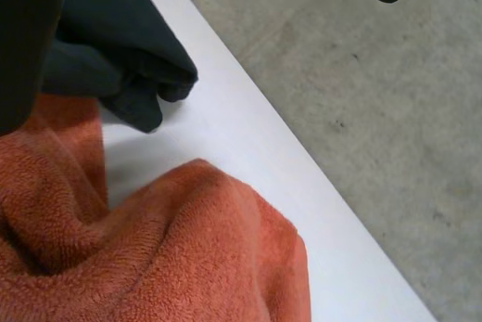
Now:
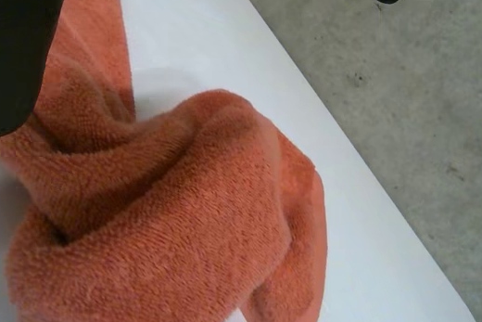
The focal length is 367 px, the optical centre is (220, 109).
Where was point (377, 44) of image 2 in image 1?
[355, 91]
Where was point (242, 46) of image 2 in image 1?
[222, 100]
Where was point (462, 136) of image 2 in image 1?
[445, 181]
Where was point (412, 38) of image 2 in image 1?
[389, 86]
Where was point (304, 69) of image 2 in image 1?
[286, 117]
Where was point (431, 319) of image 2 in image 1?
out of view
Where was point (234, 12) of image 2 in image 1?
[214, 65]
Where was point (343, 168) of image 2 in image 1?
[329, 219]
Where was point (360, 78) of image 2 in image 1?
[341, 125]
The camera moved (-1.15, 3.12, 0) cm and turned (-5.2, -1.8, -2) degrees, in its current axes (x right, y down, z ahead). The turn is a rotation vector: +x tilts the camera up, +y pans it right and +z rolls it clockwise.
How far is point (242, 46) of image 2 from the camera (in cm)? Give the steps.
In image 1: (222, 100)
Lens distortion: small
Without the rotation = (222, 100) rotated by (5.2, 1.8, 2) degrees = (234, 67)
Disparity in y = 67 - 46 = 21 px
Pixels from centre = 67 - 109 = -42 px
Depth = (focal length * move down - pixels from centre * move ahead) / disparity = (367 * 3.12 - (-42) * 0) / 21 = (1145.04 - 0) / 21 = 1145.04 / 21 = 54.5 cm
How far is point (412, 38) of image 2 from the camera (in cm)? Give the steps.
In image 1: (389, 86)
Lens distortion: small
Without the rotation = (389, 86) rotated by (5.2, 1.8, 2) degrees = (406, 58)
Disparity in y = 58 - 38 = 20 px
Pixels from centre = 58 - 109 = -51 px
Depth = (focal length * move down - pixels from centre * move ahead) / disparity = (367 * 3.12 - (-51) * 0) / 20 = (1145.04 - 0) / 20 = 1145.04 / 20 = 57.3 cm
